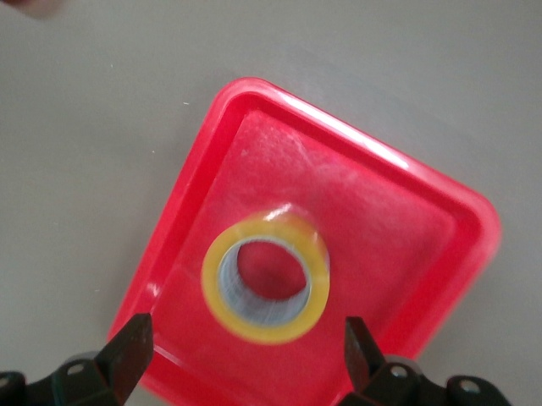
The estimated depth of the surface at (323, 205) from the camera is 0.309 m.
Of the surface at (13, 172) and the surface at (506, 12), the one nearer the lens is the surface at (506, 12).
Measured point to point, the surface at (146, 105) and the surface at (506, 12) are 0.323 m apart.
